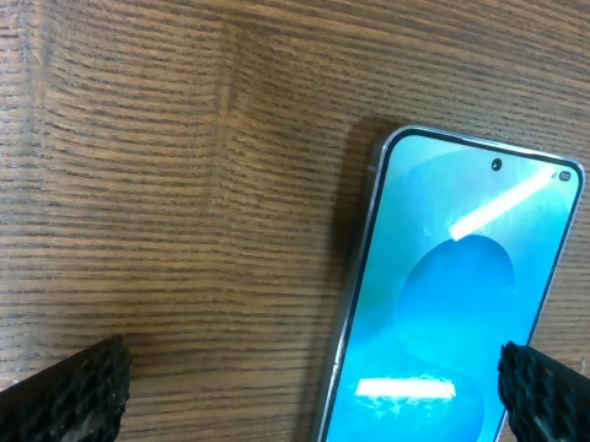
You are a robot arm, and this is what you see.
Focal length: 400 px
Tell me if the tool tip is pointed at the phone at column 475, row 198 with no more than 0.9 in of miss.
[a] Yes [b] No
b

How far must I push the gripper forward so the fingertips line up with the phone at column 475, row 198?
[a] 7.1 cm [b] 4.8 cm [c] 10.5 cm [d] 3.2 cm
d

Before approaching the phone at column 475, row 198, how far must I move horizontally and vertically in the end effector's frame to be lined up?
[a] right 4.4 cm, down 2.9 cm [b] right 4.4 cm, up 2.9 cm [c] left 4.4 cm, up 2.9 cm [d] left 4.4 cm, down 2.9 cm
b

